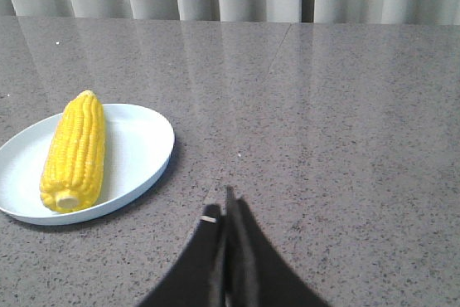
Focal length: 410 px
Which way sideways should the plate located at (136, 140) move so that it sits halfway across the photo horizontally?
=> right
The plate located at (136, 140) needs to end up where the corn located at (75, 148) is; how far left/right, up/down and forward/back should it go by the camera's axes? Measure in millimetres.
=> 39 left, 4 down and 78 back
Quick check: is the corn too wide for fingers that open to 38 mm?
=> Yes
